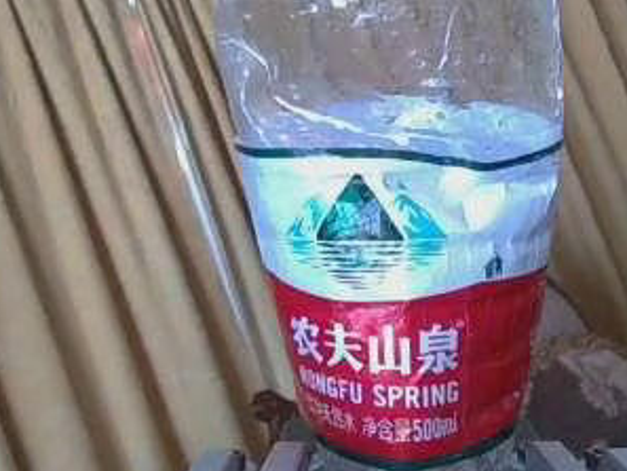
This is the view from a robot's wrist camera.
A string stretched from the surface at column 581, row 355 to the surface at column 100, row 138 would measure 1.36 m.
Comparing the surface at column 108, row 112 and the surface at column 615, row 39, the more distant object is the surface at column 615, row 39.
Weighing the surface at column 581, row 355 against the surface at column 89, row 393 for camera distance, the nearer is the surface at column 581, row 355.
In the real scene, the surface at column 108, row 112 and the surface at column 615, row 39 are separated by 1.76 m, point to point.
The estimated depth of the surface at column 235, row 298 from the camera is 2.28 m.
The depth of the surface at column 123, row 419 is 2.13 m.
